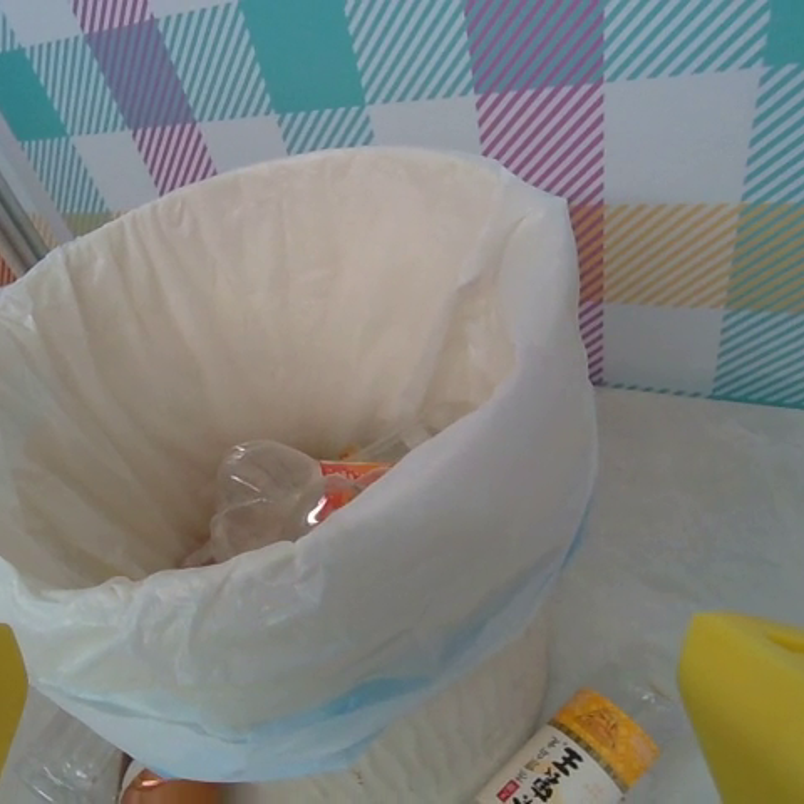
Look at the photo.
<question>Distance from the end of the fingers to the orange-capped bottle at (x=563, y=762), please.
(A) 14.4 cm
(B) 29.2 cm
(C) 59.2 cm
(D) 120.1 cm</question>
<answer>(B)</answer>
